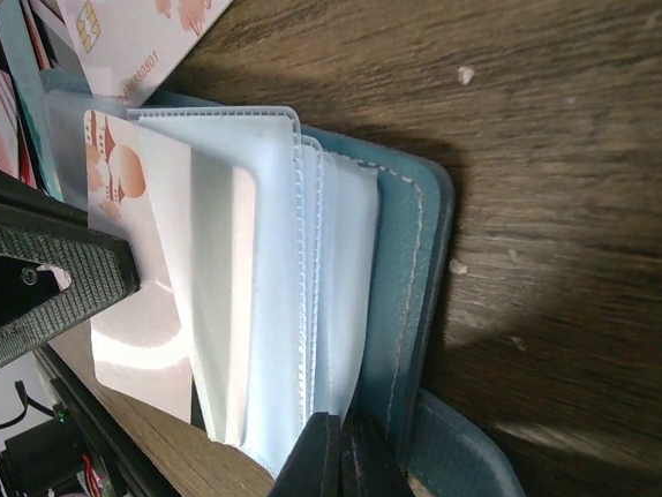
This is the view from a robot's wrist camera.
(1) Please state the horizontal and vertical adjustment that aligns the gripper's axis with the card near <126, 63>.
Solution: Left: 5.6 cm; up: 7.3 cm.
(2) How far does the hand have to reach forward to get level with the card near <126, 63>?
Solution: ~5.5 cm.
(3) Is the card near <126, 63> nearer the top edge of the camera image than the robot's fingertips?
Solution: Yes.
